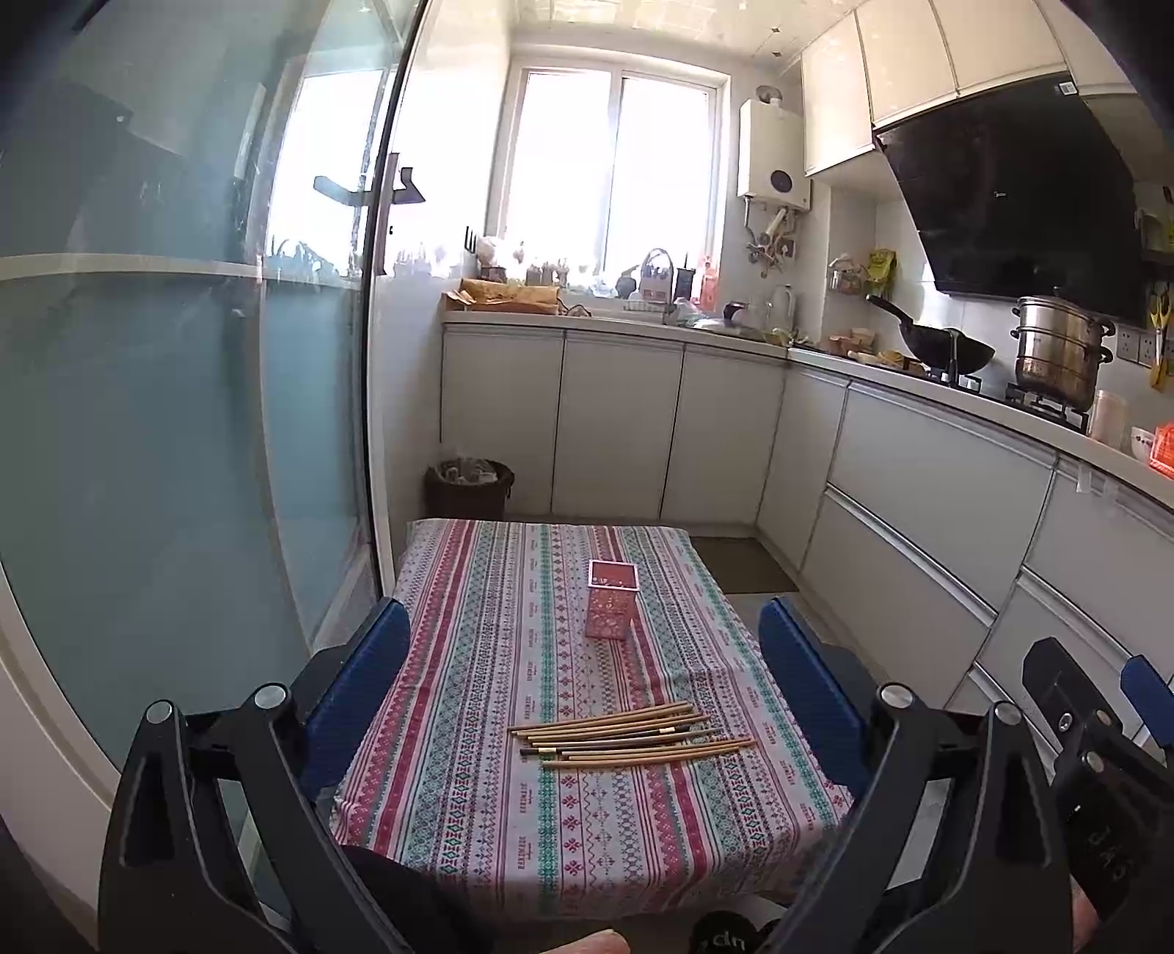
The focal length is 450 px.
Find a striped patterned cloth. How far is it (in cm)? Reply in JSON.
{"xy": [438, 789], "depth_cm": 37.8}
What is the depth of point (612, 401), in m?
1.49
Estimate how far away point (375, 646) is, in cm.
9.1
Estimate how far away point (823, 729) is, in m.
0.07
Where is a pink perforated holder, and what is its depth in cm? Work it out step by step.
Pixel: (613, 584)
Edges: (609, 638), (615, 562)
Apparent size = sqrt((615 - 609)**2 + (638 - 562)**2) = 76 px
True size ~ 12.1 cm
Distance = focal length * true size / apparent size = 450 * 12.1 / 76 = 71.6 cm
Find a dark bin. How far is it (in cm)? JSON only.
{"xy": [462, 501], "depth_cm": 128.9}
